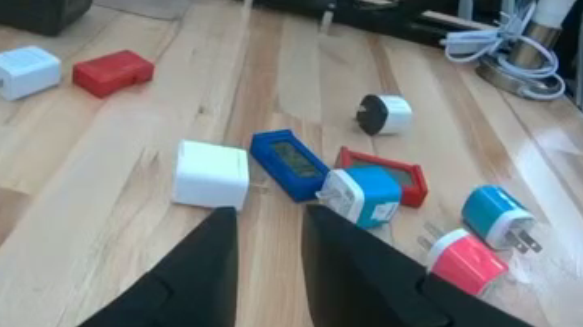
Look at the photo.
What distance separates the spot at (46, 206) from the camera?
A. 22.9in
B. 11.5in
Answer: B
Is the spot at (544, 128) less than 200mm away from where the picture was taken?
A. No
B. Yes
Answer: A
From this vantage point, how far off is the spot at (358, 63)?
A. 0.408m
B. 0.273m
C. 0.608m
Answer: C
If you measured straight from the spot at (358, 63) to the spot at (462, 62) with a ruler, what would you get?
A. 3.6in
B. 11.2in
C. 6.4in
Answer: C
